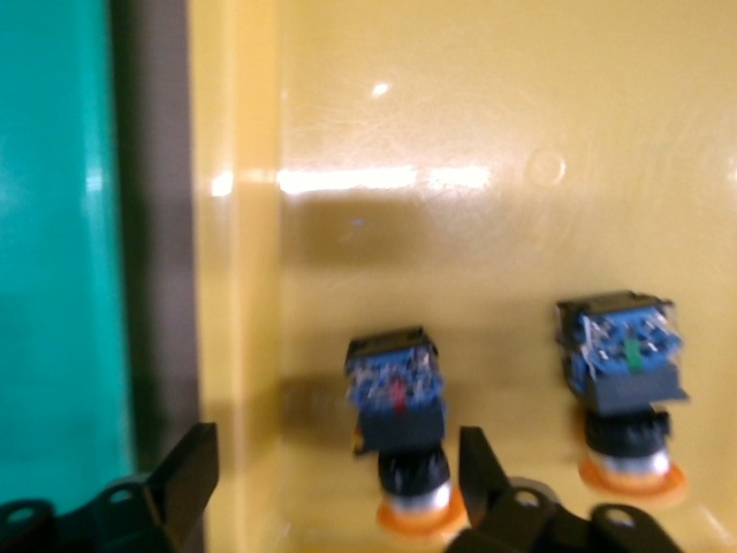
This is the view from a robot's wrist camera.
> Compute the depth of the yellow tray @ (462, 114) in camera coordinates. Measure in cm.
17.8 centimeters
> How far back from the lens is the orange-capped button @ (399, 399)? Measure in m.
0.170 meters
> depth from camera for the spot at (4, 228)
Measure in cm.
18.3 centimeters
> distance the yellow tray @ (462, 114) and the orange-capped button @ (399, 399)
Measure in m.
0.115 meters
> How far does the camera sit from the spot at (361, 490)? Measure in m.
0.206 meters
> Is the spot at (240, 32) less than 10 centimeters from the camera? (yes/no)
no
